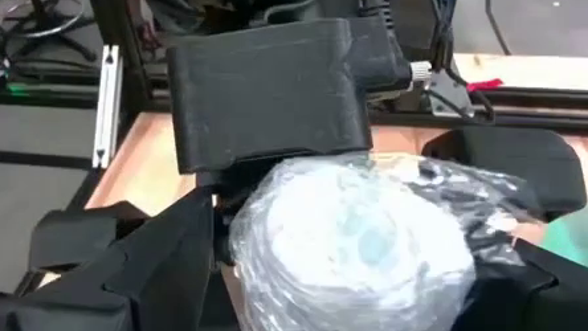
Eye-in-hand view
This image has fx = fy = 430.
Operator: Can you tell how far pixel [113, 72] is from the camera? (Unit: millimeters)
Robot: Depth: 523 mm.
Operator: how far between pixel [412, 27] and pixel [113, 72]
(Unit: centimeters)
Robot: I get 36.0 cm.
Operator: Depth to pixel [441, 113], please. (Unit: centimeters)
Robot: Roughly 55.3 cm.
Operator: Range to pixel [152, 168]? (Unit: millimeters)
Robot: Estimated at 517 mm.
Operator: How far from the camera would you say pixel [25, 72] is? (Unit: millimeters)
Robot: I'd estimate 633 mm.
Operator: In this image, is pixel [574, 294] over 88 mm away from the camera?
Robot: Nope.
